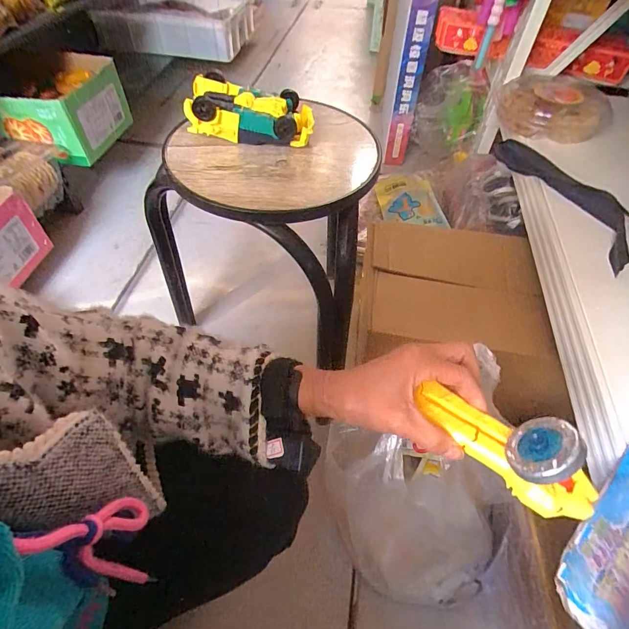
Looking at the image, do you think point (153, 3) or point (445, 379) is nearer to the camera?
point (445, 379)

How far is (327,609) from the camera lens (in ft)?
1.840

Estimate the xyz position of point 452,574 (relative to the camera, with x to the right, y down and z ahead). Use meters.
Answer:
(0.194, 0.365, 0.537)

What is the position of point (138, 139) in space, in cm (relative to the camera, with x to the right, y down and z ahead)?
(-59.2, -58.7, 128.5)

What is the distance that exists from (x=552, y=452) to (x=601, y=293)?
334 millimetres

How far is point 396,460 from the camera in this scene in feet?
1.185

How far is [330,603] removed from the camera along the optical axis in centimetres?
56.4

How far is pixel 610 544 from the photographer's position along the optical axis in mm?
315

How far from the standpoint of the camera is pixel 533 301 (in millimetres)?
602

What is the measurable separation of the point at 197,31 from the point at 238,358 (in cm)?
149.7

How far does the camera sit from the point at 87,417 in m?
0.235

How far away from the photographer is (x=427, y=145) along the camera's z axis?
1250 mm

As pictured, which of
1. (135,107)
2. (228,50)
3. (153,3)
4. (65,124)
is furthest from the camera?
(153,3)

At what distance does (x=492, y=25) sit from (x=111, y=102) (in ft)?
3.091

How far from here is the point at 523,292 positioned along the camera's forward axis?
0.615m

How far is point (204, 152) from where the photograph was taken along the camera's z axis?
0.495 m

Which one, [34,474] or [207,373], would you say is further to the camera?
[207,373]

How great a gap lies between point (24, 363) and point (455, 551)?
0.551 meters

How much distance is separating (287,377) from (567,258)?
1.449ft

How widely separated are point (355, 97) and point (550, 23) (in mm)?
712

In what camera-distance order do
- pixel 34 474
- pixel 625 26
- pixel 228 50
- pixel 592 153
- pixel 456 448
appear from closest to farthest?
pixel 34 474
pixel 456 448
pixel 592 153
pixel 625 26
pixel 228 50

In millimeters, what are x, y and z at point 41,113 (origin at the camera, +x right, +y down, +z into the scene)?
(-627, -462, 879)

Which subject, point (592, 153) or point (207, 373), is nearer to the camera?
point (207, 373)
